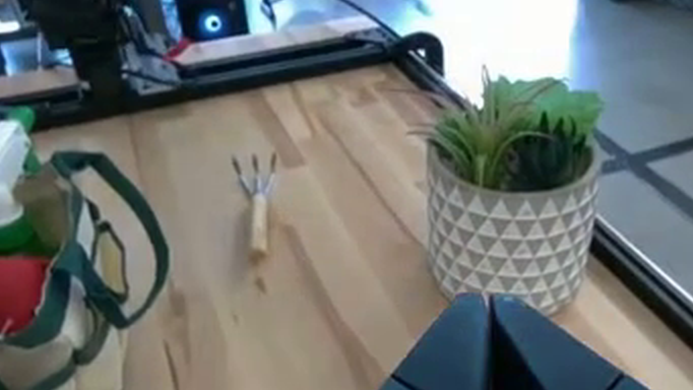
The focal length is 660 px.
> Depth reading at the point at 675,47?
That's 290.1 cm.
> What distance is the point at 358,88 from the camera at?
Approximately 85.9 cm.
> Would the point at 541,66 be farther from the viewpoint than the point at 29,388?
yes
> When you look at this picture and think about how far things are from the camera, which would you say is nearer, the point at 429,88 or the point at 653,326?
The closer one is the point at 653,326.
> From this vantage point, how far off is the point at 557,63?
The depth is 283.1 cm.
